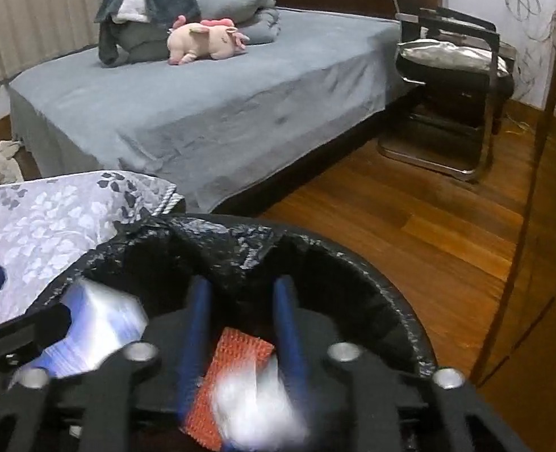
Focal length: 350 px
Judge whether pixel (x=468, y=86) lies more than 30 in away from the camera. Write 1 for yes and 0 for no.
1
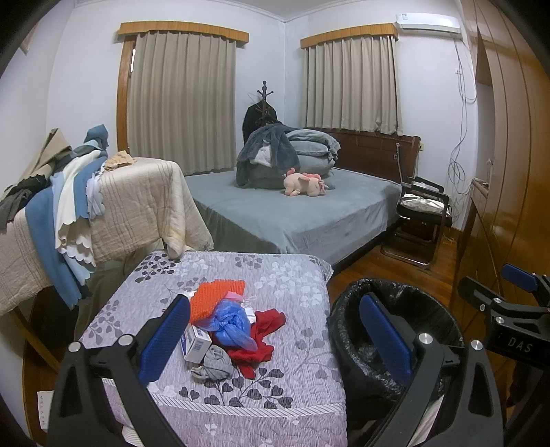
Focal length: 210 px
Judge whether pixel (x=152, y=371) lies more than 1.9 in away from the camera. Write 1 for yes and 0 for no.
1
